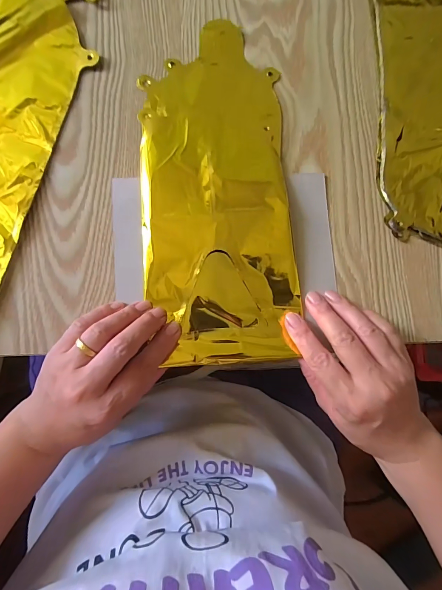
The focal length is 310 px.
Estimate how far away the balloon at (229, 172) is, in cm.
27.1
